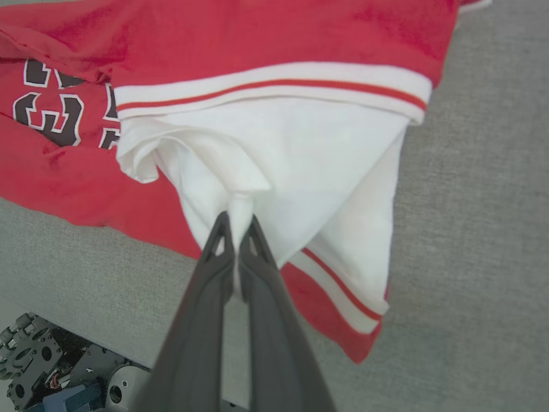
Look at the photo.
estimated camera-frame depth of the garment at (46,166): 0.169 m
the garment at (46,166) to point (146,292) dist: 0.109 m
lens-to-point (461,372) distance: 0.145 m
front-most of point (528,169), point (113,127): point (528,169)
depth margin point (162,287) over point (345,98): 0.057 m
